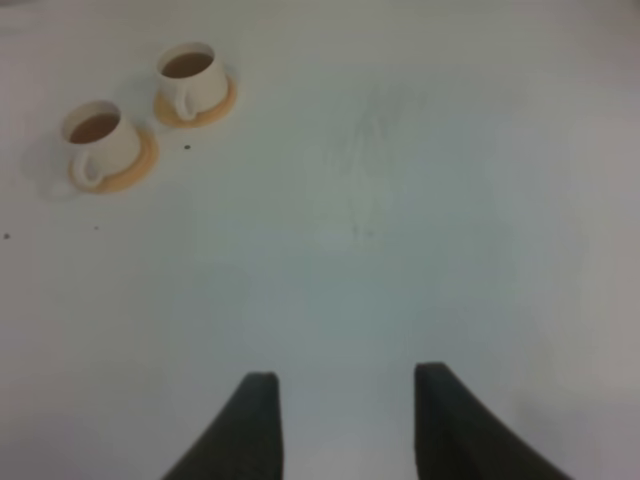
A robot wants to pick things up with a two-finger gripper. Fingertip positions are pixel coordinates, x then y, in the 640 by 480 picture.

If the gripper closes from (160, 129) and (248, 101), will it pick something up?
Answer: No

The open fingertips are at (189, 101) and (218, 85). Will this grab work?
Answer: No

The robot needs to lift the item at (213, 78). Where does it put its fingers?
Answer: [[152, 98], [237, 74]]

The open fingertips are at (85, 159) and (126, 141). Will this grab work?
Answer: No

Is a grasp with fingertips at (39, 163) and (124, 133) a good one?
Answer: No

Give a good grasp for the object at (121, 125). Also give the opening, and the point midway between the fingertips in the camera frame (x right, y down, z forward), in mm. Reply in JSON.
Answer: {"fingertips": [[60, 169], [150, 131]], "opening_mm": 81, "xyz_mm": [-183, -81, 526]}

